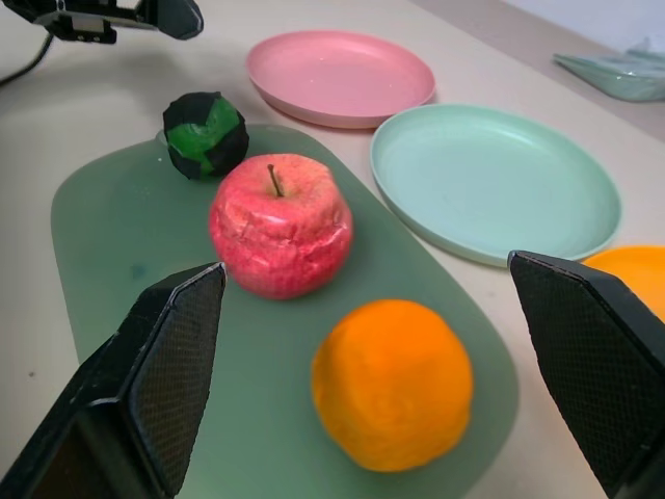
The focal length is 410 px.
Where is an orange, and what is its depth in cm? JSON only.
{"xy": [393, 376], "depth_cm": 15.8}
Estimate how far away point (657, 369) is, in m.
0.058
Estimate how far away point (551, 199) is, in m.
0.331
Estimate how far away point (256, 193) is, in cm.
20.4
